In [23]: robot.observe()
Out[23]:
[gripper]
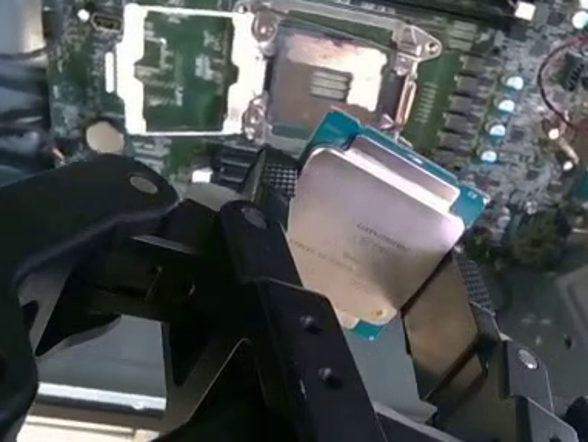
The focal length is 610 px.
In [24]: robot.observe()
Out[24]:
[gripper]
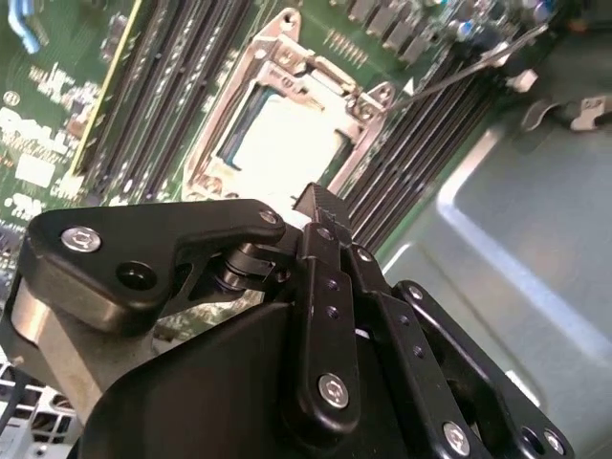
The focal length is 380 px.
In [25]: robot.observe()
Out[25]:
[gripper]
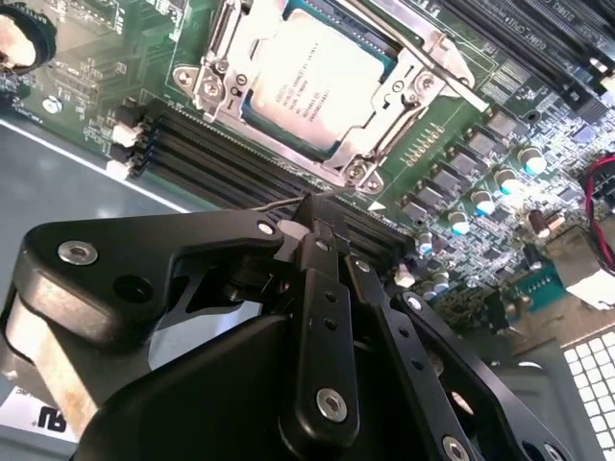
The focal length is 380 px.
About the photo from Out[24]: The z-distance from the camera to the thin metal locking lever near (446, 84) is 0.181 m.
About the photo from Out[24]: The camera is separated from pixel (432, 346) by 0.106 m.
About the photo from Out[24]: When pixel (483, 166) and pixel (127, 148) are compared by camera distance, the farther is pixel (483, 166).
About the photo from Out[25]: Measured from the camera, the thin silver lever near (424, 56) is 0.132 m away.
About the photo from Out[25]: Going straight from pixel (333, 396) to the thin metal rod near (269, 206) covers 0.132 m.
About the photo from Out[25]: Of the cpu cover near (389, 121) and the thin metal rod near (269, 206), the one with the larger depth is the thin metal rod.
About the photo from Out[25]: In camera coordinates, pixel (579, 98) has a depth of 0.125 m.
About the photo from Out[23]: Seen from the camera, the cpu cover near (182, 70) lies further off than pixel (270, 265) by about 0.222 m.
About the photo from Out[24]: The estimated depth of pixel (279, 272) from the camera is 0.115 m.
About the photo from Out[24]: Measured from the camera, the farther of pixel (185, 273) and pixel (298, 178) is pixel (298, 178).
